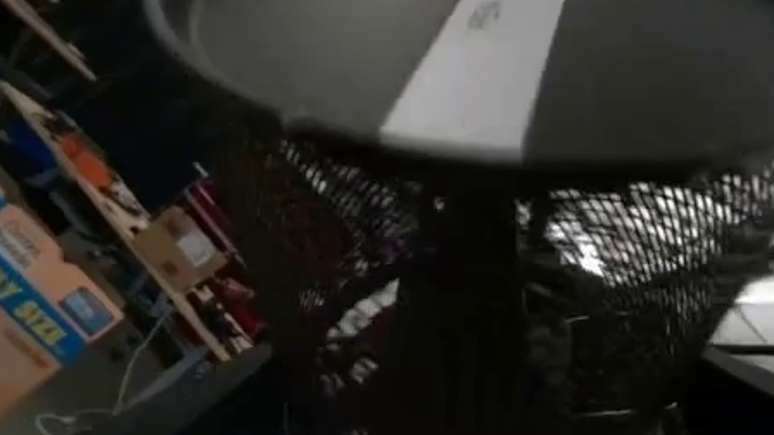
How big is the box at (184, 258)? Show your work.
Real span ≈ 35.7 cm
Edges: (152, 223), (205, 280)
Span in the image = √((205 - 152)² + (280 - 223)²) = 78 px
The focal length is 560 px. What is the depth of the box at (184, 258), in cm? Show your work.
Distance = focal length × real span / span in the image = 560 × 35.7 / 78 = 256.3 cm
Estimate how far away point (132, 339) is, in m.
3.578
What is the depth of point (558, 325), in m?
0.070
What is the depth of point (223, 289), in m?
2.826
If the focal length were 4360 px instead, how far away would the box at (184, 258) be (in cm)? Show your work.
Distance = focal length × real span / span in the image = 4360 × 35.7 / 78 = 1995.5 cm
